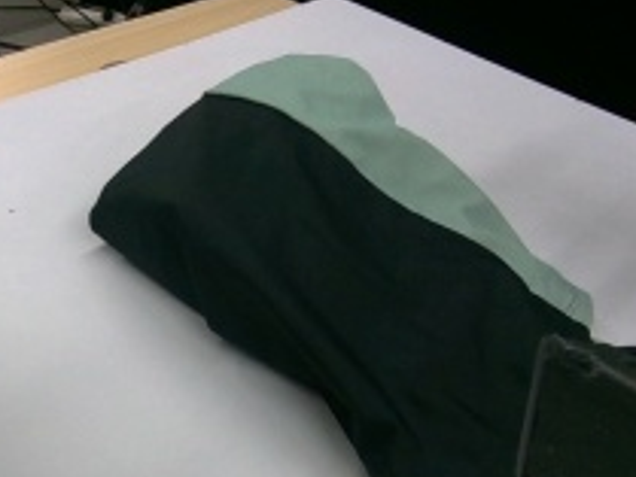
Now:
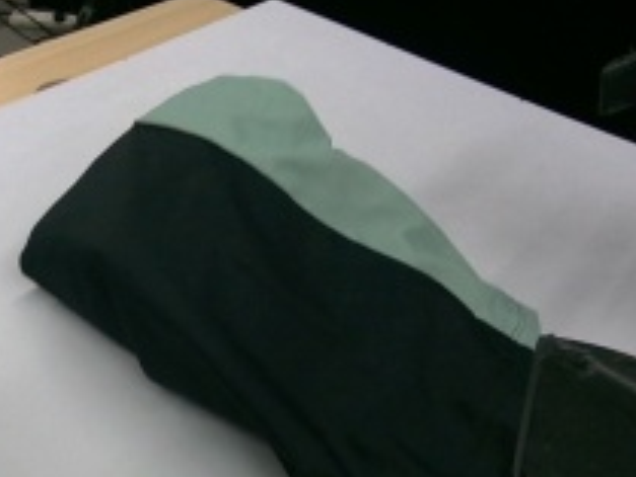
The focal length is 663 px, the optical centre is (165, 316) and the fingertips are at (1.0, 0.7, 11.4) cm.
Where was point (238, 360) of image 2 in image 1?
[303, 311]
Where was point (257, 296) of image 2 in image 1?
[321, 255]
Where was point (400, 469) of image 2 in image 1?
[455, 420]
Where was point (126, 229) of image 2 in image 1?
[197, 188]
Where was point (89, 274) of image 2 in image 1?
[161, 228]
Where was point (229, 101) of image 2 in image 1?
[297, 77]
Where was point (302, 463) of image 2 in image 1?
[361, 409]
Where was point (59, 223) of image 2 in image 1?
[132, 180]
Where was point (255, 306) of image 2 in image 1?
[319, 264]
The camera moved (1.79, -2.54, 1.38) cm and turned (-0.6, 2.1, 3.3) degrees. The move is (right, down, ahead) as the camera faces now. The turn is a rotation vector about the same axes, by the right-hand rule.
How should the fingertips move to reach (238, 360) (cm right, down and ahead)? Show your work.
Match in image 1: (303, 311)
Lens distortion: small
Without the rotation = (303, 311) rotated by (0.6, -2.1, -3.3) degrees = (277, 297)
Disparity in y = 297 - 360 = -63 px
Pixels from centre = 297 - 316 = -19 px
Depth = (focal length * move down - pixels from centre * move ahead) / disparity = (663 * (-2.54) - (-19) * 1.38) / (-63) = (-1684.02 - (-26.22)) / (-63) = -1657.8 / (-63) = 26.3 cm
Right of the camera = (x - centre x) * depth / focal length = (238 - 165) * 26.3 / 663 = 2.9 cm
Down from the camera = (y - centre y) * depth / focal length = (360 - 316) * 26.3 / 663 = 1.7 cm
Offset = (right, down, depth) - fingertips = (2.9, 1.7, 26.3) - (1.0, 0.7, 11.4) = (1.9, 1.0, 14.9) cm
Would closing now pinch that exact spot? no
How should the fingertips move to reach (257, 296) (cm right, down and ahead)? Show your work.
Match in image 1: (321, 255)
Lens distortion: small
Without the rotation = (321, 255) rotated by (0.6, -2.1, -3.3) degrees = (292, 240)
Disparity in y = 240 - 296 = -56 px
Pixels from centre = 240 - 316 = -76 px
Depth = (focal length * move down - pixels from centre * move ahead) / disparity = (663 * (-2.54) - (-76) * 1.38) / (-56) = (-1684.02 - (-104.88)) / (-56) = -1579.14 / (-56) = 28.2 cm
Right of the camera = (x - centre x) * depth / focal length = (257 - 165) * 28.2 / 663 = 3.9 cm
Down from the camera = (y - centre y) * depth / focal length = (296 - 316) * 28.2 / 663 = -0.9 cm
Offset = (right, down, depth) - fingertips = (3.9, -0.9, 28.2) - (1.0, 0.7, 11.4) = (2.9, -1.6, 16.8) cm
Would closing now pinch that exact spot? no
